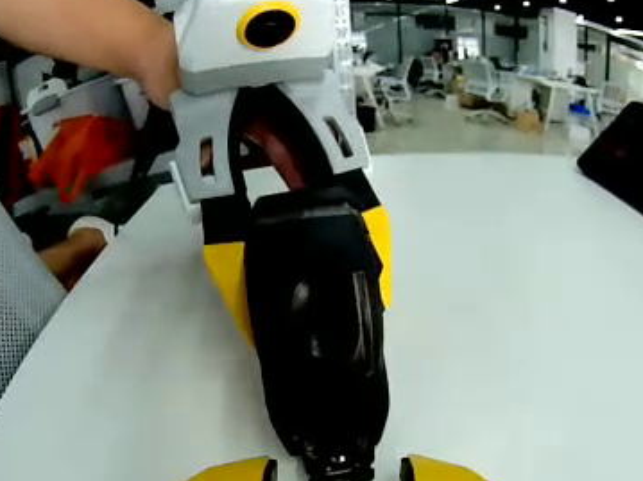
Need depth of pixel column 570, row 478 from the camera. 10.3 cm.
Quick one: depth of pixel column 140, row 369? 18.2 cm.
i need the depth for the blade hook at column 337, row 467 11.5 cm.
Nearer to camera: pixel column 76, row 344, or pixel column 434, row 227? Pixel column 76, row 344.
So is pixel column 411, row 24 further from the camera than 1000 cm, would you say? No.
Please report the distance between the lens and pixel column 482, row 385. 15.5 cm.
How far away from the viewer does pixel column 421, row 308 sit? 21.1 cm.
